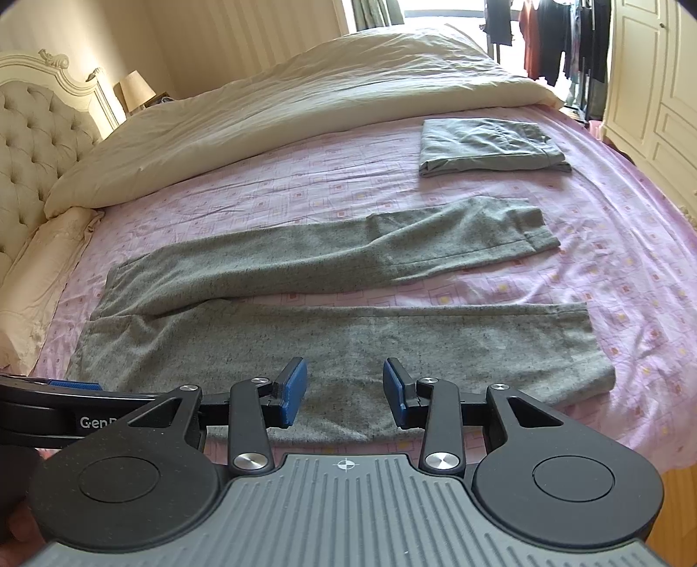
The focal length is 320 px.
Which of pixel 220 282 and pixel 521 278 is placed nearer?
pixel 521 278

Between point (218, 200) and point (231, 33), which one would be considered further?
point (231, 33)

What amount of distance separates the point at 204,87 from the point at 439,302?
8.753ft

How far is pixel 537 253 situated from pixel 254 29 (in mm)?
2387

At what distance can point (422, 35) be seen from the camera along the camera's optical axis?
991 millimetres

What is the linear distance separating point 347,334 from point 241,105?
104.5 cm

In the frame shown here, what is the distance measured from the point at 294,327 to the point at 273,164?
50.9 centimetres

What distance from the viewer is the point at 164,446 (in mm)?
56

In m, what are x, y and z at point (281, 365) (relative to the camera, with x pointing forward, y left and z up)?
(0.390, 0.082, -0.095)

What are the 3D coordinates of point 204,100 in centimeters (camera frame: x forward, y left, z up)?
(115.3, 62.8, 83.8)

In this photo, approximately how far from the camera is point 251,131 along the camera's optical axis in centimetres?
80.6

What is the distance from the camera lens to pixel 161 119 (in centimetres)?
111.6

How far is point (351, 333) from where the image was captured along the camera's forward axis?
0.396 meters

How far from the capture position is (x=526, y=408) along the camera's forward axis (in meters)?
0.075

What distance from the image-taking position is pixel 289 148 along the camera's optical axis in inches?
31.66

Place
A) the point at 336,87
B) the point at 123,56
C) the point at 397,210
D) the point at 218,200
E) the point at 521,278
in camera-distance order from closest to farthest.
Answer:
the point at 521,278
the point at 397,210
the point at 218,200
the point at 336,87
the point at 123,56

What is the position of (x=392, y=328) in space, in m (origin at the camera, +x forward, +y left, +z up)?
(0.389, -0.056, -0.047)

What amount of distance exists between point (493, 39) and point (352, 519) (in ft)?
8.379

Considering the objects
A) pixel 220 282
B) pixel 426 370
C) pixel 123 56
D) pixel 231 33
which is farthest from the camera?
pixel 231 33

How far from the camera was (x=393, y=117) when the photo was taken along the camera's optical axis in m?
0.783

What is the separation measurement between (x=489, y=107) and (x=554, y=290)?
2.217 ft

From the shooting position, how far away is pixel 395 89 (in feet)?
2.614

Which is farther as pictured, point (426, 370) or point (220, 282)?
point (220, 282)
